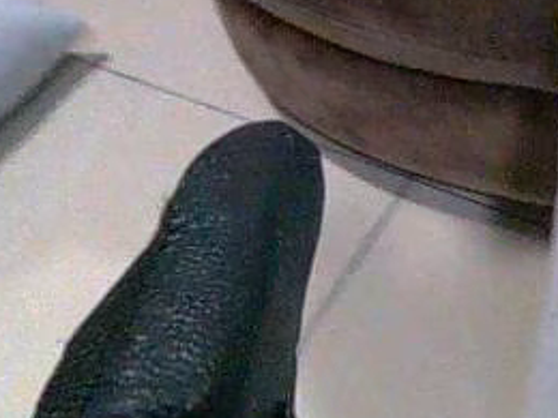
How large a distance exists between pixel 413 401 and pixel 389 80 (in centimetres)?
24.2

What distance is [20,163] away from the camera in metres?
0.94

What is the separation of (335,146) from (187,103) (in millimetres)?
181

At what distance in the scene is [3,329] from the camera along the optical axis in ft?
2.68

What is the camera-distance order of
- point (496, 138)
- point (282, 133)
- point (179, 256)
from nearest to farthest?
point (179, 256)
point (282, 133)
point (496, 138)

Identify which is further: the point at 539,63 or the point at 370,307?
the point at 370,307

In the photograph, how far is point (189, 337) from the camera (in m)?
0.07

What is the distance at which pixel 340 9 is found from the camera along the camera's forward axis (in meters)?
0.59

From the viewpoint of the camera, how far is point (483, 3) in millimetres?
505

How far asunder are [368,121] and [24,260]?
1.168ft

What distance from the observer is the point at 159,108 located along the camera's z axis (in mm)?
937

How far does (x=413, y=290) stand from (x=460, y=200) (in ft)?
0.33

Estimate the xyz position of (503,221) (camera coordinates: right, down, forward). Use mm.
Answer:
(193, 12, 740)

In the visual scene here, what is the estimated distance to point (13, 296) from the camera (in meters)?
0.83

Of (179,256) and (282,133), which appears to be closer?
(179,256)

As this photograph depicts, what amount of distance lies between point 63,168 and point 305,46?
0.34 m

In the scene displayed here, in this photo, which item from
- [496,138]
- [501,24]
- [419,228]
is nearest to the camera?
[501,24]

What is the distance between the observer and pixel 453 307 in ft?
2.30

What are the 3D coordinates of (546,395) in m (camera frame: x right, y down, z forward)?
(0.151, 0.106, 0.493)

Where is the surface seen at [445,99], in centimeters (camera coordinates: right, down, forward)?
(12.1, -7.9, 62.3)

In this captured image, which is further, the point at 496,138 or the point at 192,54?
the point at 192,54

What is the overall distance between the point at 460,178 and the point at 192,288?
665 millimetres

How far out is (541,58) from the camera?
20.44 inches
